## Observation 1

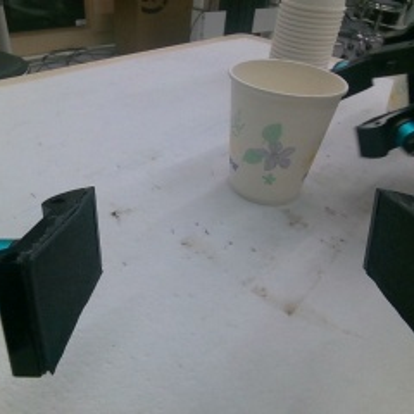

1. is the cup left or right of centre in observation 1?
right
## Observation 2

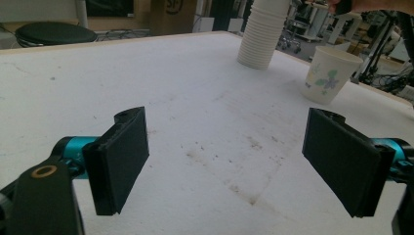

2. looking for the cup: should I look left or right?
right
